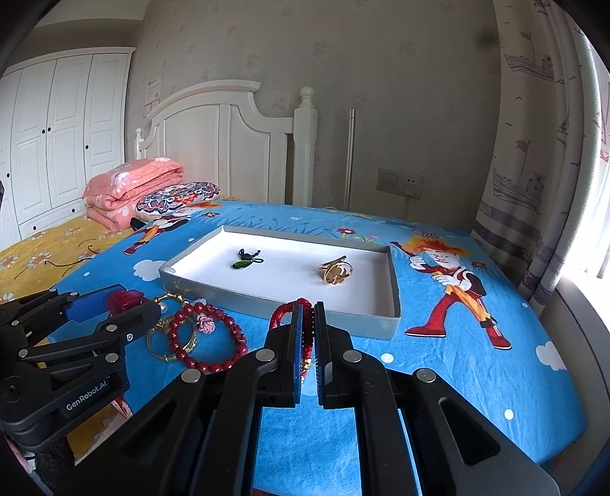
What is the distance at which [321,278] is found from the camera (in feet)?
1.049

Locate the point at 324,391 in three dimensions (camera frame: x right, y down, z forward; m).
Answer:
(0.006, 0.044, 0.062)

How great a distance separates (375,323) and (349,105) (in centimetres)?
85.7

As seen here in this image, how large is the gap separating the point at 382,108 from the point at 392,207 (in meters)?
0.390

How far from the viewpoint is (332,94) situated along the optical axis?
79.4 centimetres

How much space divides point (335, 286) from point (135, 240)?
1.399ft

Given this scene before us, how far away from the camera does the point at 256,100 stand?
938 millimetres

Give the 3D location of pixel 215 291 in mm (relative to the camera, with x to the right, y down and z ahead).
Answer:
(-99, 47, 244)

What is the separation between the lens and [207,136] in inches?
42.18

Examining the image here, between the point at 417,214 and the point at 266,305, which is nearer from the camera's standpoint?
the point at 266,305

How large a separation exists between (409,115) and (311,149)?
40.9 centimetres

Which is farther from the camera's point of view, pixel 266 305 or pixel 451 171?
pixel 451 171

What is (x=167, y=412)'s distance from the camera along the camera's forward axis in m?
0.047

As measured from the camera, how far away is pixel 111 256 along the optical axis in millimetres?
347

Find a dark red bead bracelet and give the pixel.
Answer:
(214, 340)

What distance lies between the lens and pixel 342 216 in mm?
564

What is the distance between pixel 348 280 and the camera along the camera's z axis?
0.316 meters

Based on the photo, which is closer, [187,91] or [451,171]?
[451,171]
